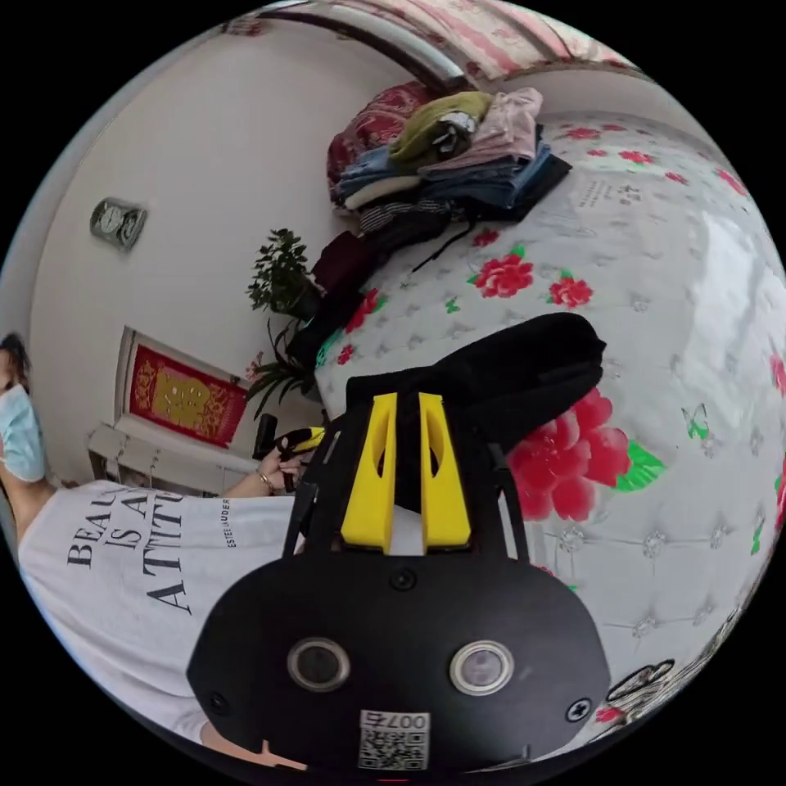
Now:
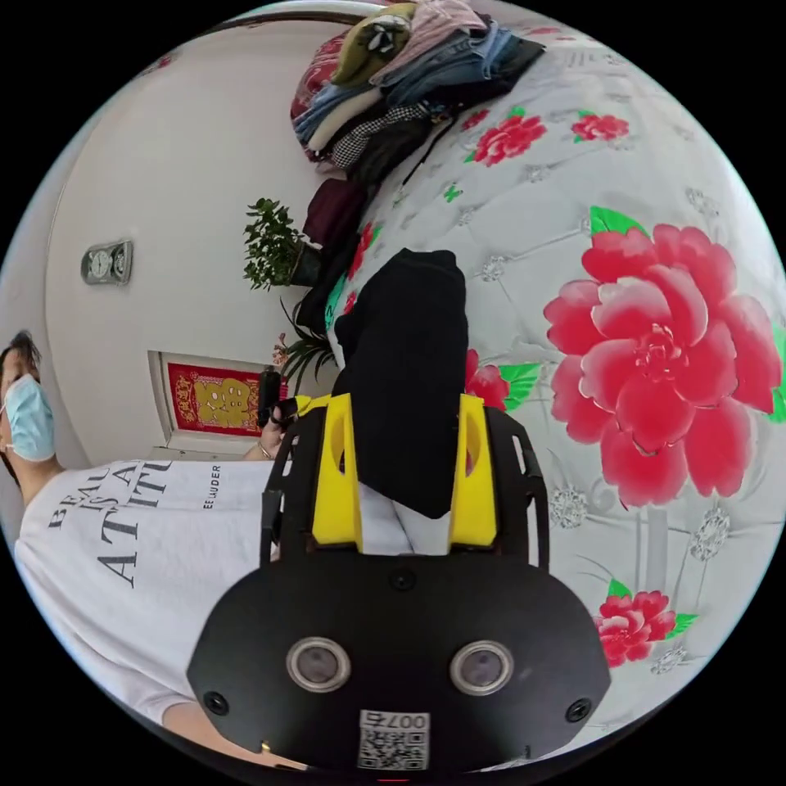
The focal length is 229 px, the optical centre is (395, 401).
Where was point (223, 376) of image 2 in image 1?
[188, 373]
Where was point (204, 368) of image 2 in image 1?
[172, 360]
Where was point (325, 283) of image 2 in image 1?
[323, 327]
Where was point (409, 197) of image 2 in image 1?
[417, 288]
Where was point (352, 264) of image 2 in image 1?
[351, 320]
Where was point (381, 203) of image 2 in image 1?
[389, 276]
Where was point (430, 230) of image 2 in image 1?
[429, 329]
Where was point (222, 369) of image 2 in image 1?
[189, 367]
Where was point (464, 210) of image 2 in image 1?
[457, 327]
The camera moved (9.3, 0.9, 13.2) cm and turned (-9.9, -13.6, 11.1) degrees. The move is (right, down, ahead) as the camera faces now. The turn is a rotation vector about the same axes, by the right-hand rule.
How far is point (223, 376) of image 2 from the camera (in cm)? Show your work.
In image 1: (188, 373)
Lens distortion: too large to triangulate
Depth by eye ≈ 152.6 cm
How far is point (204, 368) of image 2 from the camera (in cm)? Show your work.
In image 1: (172, 360)
Lens distortion: too large to triangulate
Depth by eye ≈ 141.3 cm
